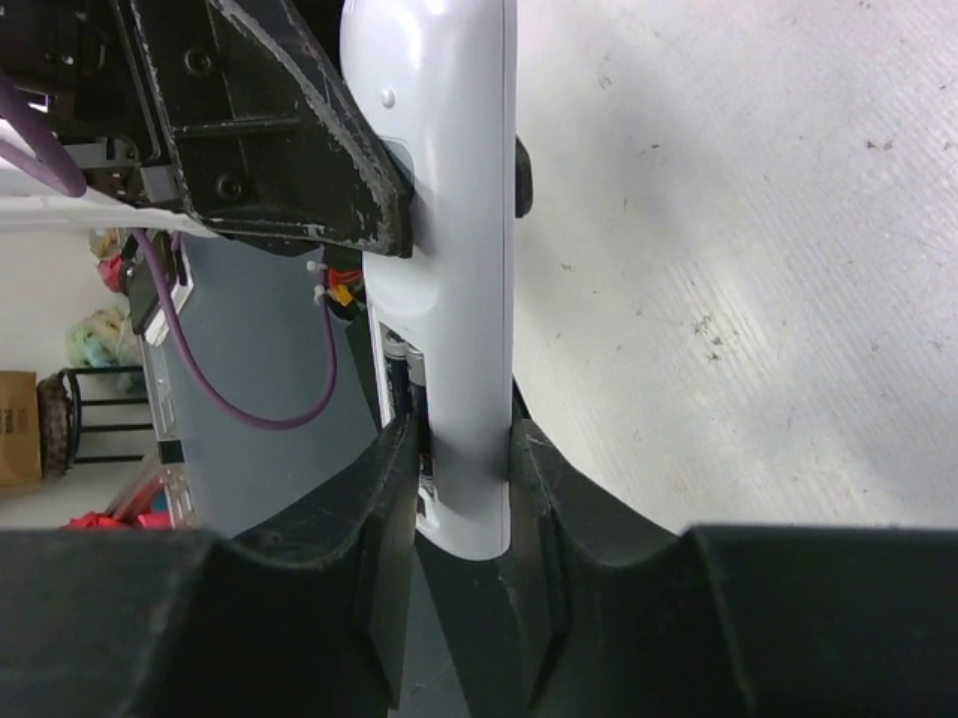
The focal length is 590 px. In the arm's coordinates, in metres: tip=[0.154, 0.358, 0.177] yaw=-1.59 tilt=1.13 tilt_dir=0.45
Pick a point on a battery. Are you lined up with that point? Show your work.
Battery: at (394, 347)
Going straight down, the gripper lands at: (725, 415)
Gap right in the image: about -0.005 m
Gap up in the image: about 0.021 m
Image right, in the arm's axes = (cos(yaw), sin(yaw)) = (cos(-1.59), sin(-1.59)) = (-0.019, -1.000)
Image up, in the arm's axes = (-sin(yaw), cos(yaw)) = (1.000, -0.019)
Move = gap right * image right + gap up * image up = -0.005 * (-0.019, -1.000) + 0.021 * (1.000, -0.019) = (0.021, 0.005) m
Goal = tip + move = (0.154, 0.358) + (0.021, 0.005) = (0.175, 0.363) m
Distance to move = sqrt(0.021^2 + 0.005^2) = 0.022 m
Lined up (within 0.02 m)? 0.022 >= 0.02, so no
